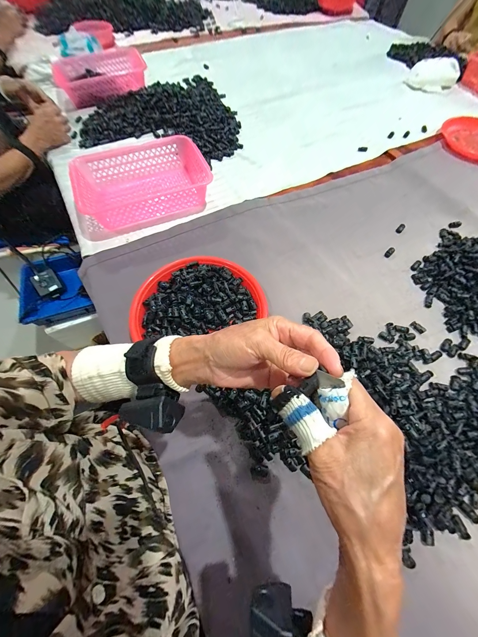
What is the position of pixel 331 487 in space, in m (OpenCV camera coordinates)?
(0.058, 0.106, 0.151)

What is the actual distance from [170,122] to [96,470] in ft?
3.149

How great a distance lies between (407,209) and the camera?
0.632 meters

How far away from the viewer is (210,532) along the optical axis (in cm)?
33.7

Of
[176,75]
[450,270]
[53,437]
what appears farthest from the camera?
[176,75]

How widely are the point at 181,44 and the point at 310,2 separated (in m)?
1.001

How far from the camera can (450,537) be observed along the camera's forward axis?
337 mm

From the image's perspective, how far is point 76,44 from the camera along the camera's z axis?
3.347ft

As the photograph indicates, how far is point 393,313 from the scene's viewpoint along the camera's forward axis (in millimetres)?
498

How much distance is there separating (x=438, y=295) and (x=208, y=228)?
53.8 cm

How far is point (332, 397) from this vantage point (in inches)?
7.01

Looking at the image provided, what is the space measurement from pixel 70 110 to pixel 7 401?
1.188m

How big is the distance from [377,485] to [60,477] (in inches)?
11.73

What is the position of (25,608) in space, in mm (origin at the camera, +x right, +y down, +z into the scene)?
(-140, 191, 158)

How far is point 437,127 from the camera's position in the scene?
80.3 centimetres

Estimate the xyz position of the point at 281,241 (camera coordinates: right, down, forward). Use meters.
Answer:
(0.103, -0.188, 0.586)

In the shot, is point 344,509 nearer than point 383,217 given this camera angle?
Yes

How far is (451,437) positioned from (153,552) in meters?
0.449

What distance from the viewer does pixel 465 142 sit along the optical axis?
0.766 meters

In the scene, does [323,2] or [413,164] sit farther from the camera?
[323,2]

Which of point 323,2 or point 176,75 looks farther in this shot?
point 323,2

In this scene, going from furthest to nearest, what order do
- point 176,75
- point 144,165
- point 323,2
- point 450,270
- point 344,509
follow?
point 323,2, point 176,75, point 144,165, point 450,270, point 344,509

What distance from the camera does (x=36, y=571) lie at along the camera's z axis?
17.5 cm
